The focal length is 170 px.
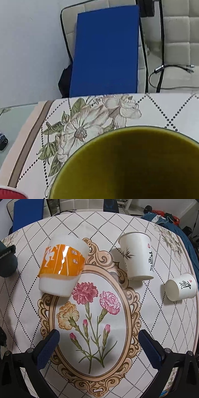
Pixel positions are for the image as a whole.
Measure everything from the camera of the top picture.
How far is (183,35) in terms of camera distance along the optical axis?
693mm

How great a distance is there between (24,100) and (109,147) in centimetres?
63.3

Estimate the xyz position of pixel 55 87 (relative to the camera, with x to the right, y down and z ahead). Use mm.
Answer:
(-220, -65, 817)

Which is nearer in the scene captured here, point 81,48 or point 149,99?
point 149,99

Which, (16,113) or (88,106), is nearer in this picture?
(88,106)

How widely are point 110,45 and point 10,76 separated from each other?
1.361 feet

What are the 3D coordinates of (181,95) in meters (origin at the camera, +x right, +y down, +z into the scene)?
(0.113, -0.008, 0.215)

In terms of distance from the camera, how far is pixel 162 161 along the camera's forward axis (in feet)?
0.235

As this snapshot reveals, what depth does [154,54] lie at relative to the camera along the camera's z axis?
5.970ft

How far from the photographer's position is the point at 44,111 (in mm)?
293

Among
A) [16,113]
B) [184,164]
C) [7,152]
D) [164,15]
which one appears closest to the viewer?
[184,164]

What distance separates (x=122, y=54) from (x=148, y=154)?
2.068 ft

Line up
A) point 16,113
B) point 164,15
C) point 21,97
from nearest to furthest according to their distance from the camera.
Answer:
point 16,113 < point 21,97 < point 164,15

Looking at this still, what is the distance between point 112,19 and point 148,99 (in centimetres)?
57.7

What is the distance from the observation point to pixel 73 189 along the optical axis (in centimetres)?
7.1

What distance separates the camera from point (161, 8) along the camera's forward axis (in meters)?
0.663

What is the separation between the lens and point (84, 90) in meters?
0.695

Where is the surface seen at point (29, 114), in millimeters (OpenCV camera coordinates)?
(-136, 21, 306)

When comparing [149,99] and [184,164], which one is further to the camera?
[149,99]

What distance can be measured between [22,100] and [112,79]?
1.203 ft

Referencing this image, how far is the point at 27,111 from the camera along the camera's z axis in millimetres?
317

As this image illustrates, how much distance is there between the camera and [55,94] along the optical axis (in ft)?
2.687

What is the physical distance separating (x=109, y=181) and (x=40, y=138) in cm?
18.8
